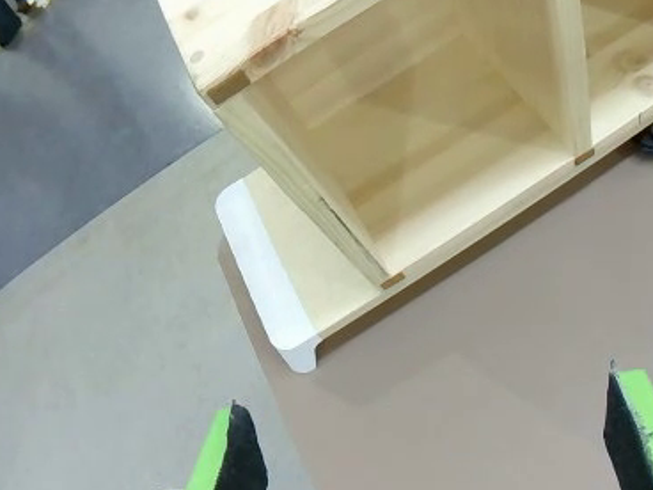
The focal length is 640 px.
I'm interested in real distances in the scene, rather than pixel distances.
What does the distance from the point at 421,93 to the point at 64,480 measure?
1656 millimetres

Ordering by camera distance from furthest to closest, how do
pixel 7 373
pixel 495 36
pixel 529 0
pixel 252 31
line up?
pixel 7 373 → pixel 495 36 → pixel 529 0 → pixel 252 31

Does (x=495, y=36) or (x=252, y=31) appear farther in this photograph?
(x=495, y=36)

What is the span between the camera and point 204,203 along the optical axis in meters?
1.912

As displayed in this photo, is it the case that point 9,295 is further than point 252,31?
Yes

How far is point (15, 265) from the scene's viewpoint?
2.161 m

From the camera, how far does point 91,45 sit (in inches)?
99.67

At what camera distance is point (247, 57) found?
29.3 centimetres

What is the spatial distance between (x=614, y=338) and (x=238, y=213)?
0.363m

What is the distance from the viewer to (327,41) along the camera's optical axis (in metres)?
0.545

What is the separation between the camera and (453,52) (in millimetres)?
588

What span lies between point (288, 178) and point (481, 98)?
26.0 cm

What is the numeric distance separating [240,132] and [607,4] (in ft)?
1.351

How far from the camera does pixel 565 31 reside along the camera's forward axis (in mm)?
371

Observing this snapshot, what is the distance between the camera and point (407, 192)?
0.546m

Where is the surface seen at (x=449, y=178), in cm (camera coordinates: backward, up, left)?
(-53.6, 5.6, -10.4)

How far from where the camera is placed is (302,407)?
0.577m

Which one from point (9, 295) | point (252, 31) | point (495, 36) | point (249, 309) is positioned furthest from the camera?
point (9, 295)

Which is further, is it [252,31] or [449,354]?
[449,354]

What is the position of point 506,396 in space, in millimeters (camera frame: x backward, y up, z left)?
(-511, -127, -149)

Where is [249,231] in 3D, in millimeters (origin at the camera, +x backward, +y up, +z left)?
(-609, 12, 74)

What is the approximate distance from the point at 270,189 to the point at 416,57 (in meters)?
0.189

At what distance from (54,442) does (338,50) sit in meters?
1.675
